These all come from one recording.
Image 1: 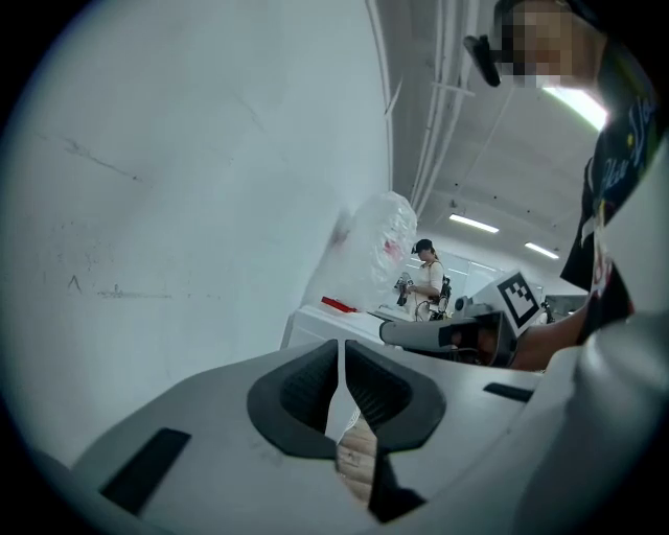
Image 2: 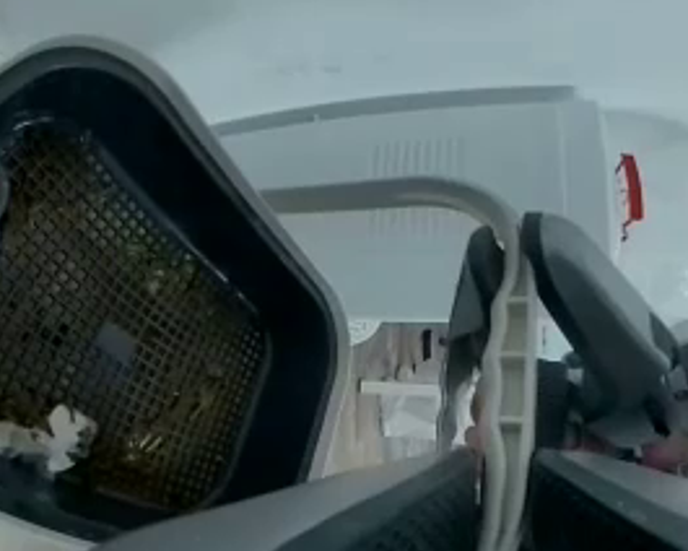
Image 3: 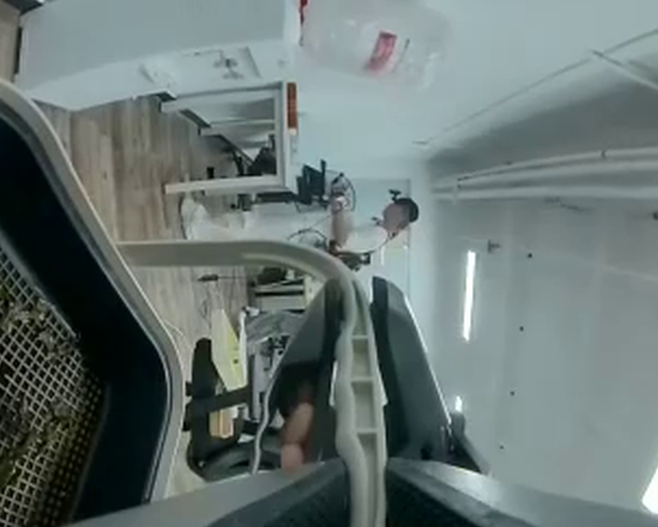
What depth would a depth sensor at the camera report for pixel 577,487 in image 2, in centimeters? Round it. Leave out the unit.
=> 7
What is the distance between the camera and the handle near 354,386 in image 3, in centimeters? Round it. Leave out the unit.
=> 11
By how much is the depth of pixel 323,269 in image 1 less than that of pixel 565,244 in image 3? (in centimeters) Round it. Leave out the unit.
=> 245
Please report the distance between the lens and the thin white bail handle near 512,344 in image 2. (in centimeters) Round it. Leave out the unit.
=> 11
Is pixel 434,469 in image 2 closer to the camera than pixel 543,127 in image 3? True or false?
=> true
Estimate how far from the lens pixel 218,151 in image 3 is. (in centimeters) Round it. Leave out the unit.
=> 288
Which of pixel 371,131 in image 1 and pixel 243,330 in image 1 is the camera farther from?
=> pixel 371,131 in image 1
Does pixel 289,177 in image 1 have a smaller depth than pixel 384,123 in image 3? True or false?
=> true
